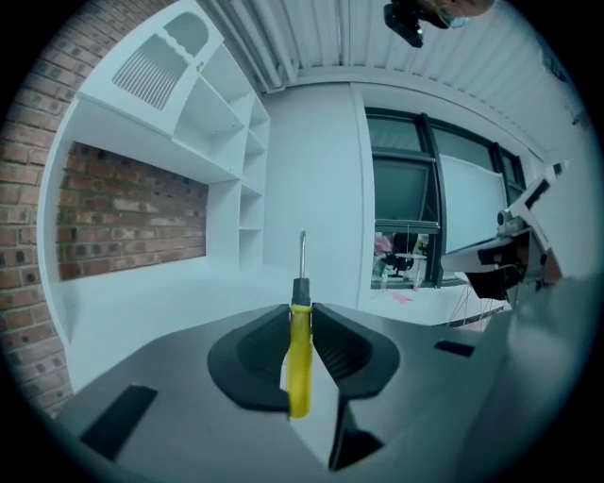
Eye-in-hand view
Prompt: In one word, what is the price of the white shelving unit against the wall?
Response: Unknown

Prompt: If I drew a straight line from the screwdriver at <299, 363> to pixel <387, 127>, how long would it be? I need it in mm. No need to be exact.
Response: 2210

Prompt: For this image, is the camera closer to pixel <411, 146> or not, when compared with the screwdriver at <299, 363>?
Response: no

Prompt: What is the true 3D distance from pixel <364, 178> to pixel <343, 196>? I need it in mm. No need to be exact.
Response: 241

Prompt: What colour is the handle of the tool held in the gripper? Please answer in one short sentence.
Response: The handle is yellow.

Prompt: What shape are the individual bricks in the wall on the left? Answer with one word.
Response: Rectangular

